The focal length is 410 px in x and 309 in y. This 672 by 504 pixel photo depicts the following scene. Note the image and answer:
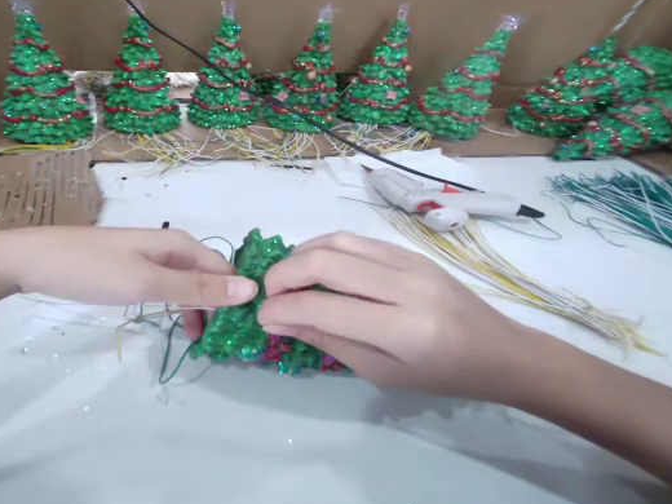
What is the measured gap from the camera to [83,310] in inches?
10.68

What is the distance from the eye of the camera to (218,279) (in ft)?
0.637

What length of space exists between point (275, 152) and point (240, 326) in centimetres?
31.1

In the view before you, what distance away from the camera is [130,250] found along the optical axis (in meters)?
0.172

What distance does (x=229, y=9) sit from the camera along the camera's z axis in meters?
0.376

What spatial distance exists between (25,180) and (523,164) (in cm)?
57.3

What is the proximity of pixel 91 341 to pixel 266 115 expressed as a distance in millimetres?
419

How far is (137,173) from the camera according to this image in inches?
15.30

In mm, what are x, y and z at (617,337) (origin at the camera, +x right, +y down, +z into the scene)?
(186, 70, 362)

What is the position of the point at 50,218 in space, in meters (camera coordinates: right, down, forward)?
(-0.241, -0.032, 0.307)

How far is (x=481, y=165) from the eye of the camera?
536 millimetres

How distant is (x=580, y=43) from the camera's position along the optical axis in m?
0.644

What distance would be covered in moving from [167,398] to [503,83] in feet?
2.322

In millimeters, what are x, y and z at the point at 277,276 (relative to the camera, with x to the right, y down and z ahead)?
(-26, 14, 187)

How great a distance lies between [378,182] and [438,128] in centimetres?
19.3

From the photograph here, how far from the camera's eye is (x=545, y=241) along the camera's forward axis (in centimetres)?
44.3

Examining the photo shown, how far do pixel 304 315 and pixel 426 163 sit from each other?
1.264 ft

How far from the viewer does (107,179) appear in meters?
0.373
